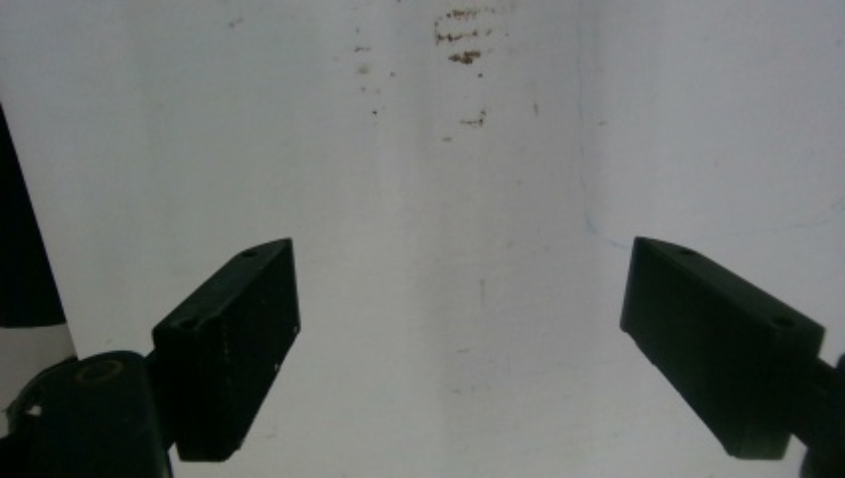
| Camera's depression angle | 78 degrees |
